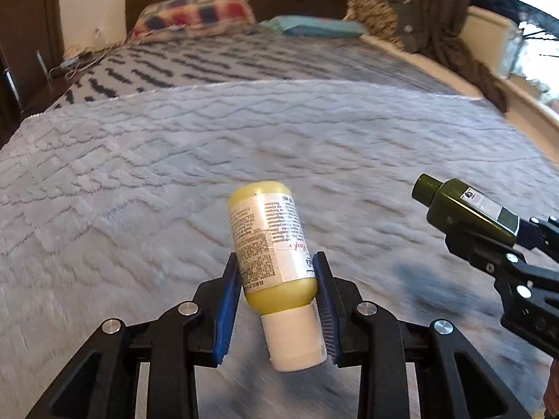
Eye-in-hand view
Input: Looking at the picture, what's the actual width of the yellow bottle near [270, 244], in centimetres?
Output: 3 centimetres.
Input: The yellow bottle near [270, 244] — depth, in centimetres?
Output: 10 centimetres.
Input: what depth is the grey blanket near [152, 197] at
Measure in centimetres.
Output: 26 centimetres.
